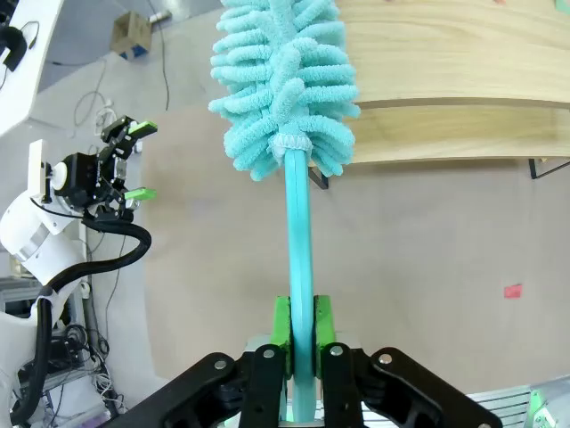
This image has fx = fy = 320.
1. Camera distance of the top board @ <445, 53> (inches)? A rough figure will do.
8 inches.
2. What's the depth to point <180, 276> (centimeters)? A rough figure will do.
63 centimeters.
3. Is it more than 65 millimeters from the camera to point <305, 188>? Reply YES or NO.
YES.
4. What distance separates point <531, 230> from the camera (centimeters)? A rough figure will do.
45 centimeters.
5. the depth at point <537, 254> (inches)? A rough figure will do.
17 inches.
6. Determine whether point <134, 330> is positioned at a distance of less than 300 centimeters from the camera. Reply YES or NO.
YES.
